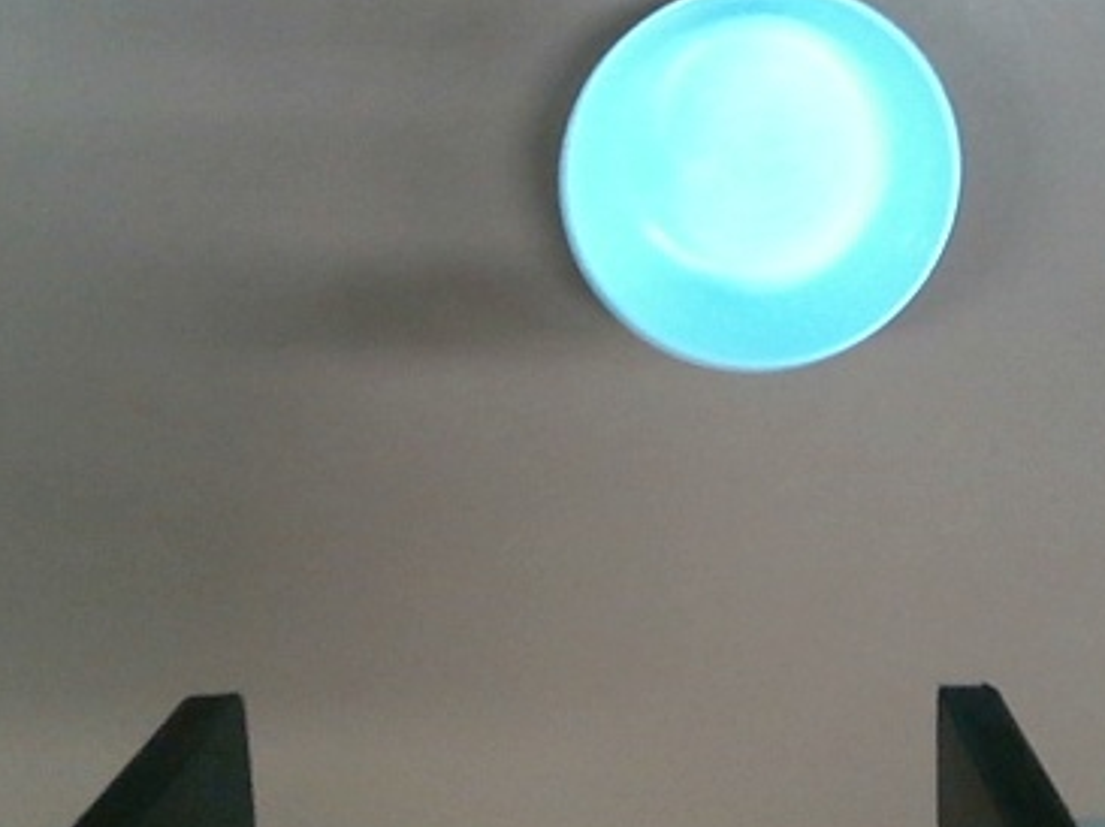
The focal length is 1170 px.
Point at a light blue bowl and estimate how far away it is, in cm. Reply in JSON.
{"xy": [762, 143], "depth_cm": 38.5}
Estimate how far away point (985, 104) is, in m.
0.388
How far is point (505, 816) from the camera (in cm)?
47.0
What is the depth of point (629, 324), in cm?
41.1
